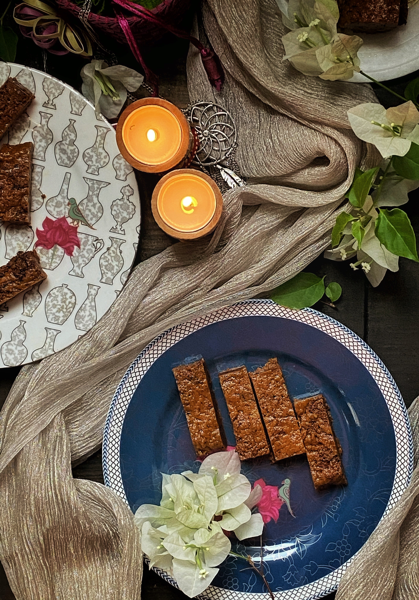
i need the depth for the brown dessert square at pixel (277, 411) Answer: 62.2 cm
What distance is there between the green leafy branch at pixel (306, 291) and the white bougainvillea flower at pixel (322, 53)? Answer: 17.2 cm
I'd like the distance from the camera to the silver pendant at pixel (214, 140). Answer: 63.2 cm
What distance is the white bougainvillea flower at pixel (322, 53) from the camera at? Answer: 57.3 cm
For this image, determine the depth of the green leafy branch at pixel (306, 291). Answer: 62.2 cm
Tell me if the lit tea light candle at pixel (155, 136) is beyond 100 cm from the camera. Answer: no
